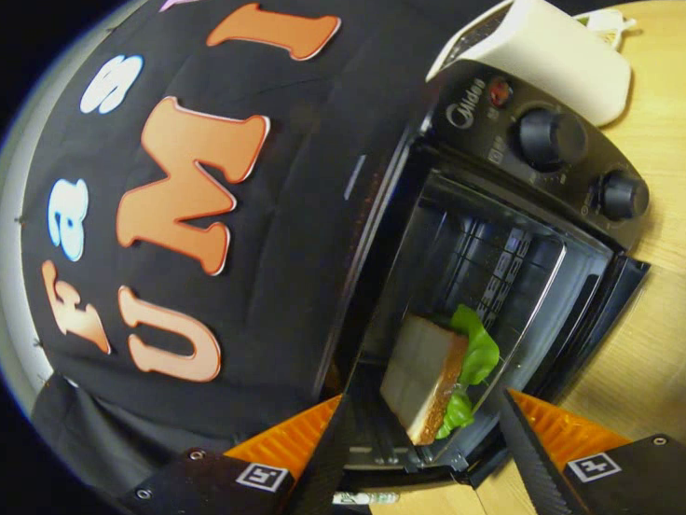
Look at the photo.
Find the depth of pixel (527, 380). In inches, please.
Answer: 7.2
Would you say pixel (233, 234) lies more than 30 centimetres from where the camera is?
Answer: yes
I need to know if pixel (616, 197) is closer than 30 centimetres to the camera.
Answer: yes
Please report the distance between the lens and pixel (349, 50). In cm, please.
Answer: 43.7
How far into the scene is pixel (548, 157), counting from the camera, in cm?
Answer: 10.5
